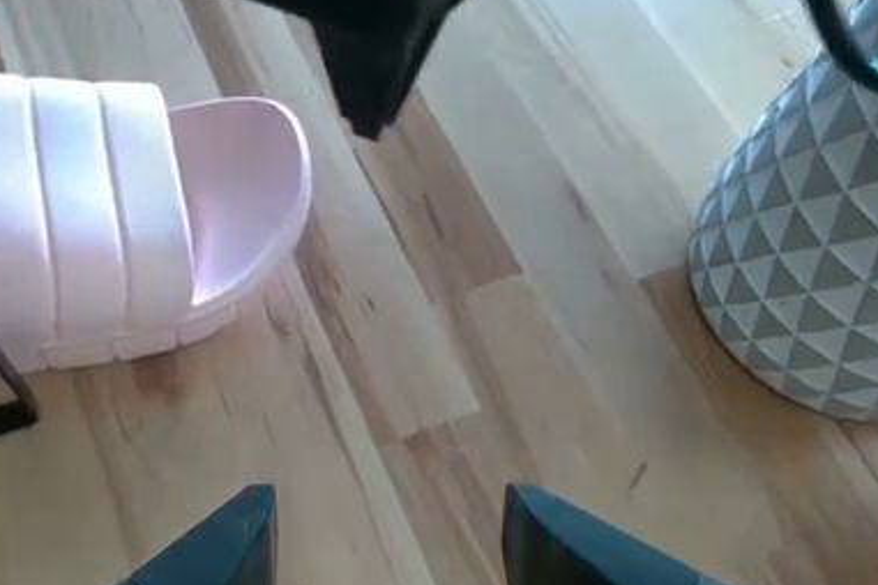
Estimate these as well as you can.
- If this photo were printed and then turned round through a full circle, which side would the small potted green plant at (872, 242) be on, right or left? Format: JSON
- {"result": "right"}
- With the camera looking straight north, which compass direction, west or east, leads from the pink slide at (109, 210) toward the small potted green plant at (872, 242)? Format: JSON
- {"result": "east"}
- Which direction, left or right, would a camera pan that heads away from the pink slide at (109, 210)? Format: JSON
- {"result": "right"}
